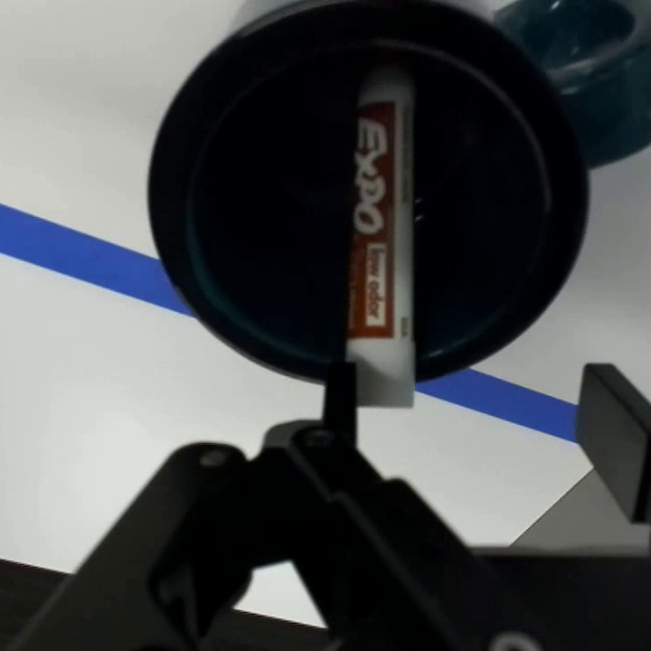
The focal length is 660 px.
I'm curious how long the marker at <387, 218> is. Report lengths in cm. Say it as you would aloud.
Nine centimetres
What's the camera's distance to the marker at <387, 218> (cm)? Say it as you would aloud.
Eighteen centimetres
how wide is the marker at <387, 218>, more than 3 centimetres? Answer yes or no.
No
